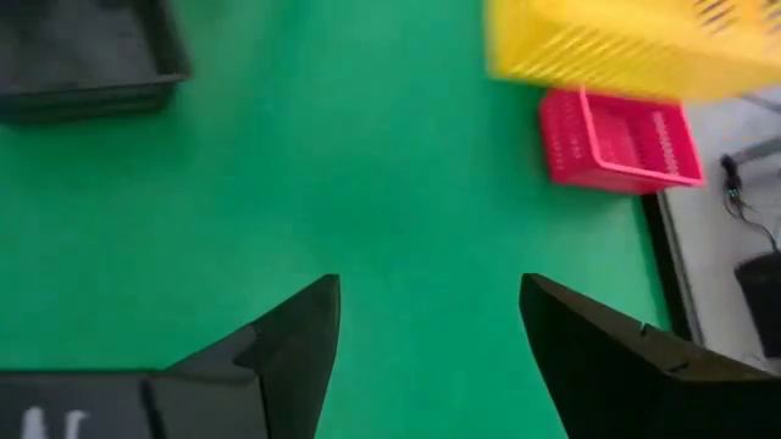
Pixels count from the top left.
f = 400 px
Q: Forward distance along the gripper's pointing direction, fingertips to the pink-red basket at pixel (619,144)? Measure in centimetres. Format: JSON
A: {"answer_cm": 33.6}
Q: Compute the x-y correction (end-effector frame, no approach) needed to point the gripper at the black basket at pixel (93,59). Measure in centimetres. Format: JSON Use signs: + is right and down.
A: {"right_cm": -19.7, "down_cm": -6.5}
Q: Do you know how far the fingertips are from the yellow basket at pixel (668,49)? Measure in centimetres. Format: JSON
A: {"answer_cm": 12.1}
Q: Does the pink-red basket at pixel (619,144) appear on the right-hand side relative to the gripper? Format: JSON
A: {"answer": true}
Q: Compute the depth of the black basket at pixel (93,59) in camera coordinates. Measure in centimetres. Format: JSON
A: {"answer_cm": 24.3}
